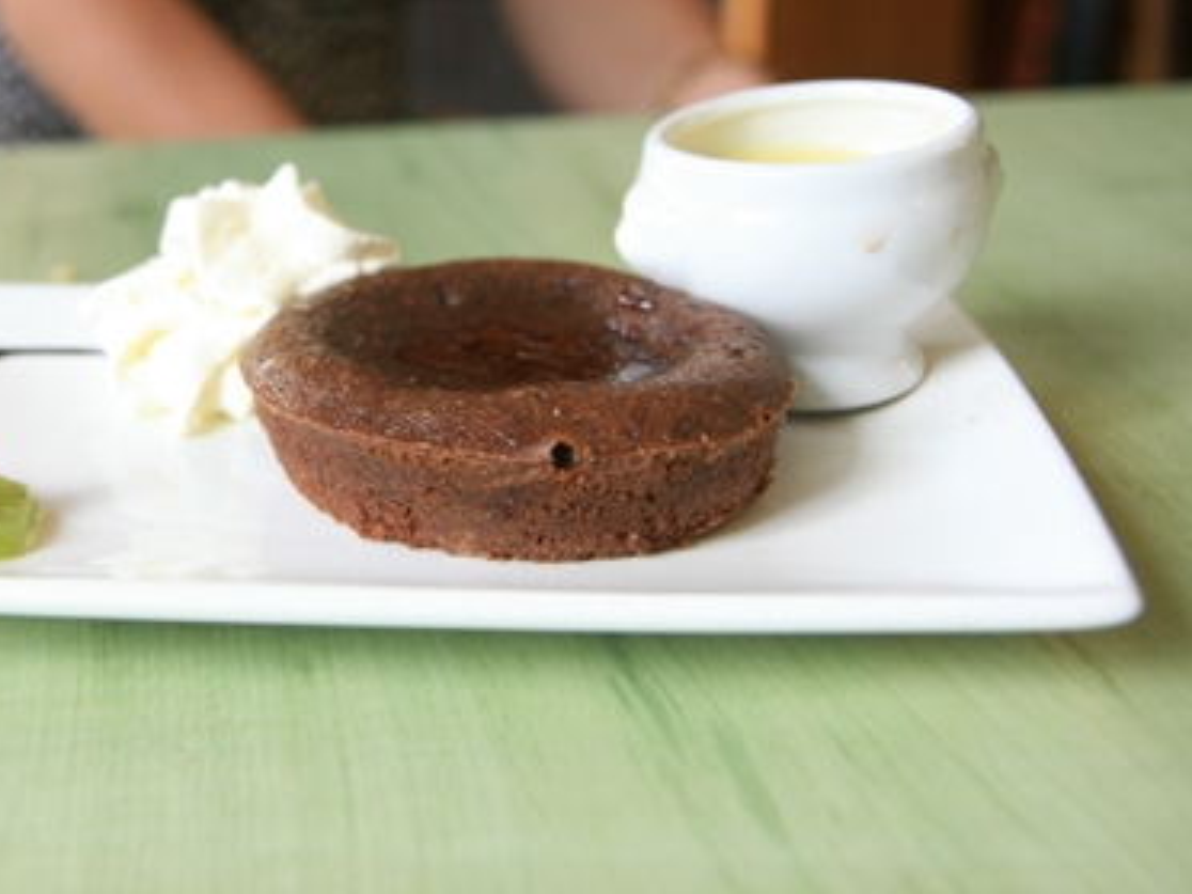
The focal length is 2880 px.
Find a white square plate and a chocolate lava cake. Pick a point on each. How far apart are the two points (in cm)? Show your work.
White square plate: pixel (270, 552), depth ≈ 47.9 cm
Chocolate lava cake: pixel (520, 408), depth ≈ 46.8 cm
Offset in the image plane ≈ 4.8 cm
Depth offset = 47.9 − 46.8 = 1.1 cm
Straight-line distance = √(offset in the image plane² + depth offset²) = √(4.8² + 1.1²) = 4.9 cm
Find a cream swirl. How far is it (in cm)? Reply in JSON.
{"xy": [222, 293], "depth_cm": 54.4}
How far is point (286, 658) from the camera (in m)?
0.454
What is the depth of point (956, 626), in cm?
43.5
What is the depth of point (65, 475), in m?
0.516
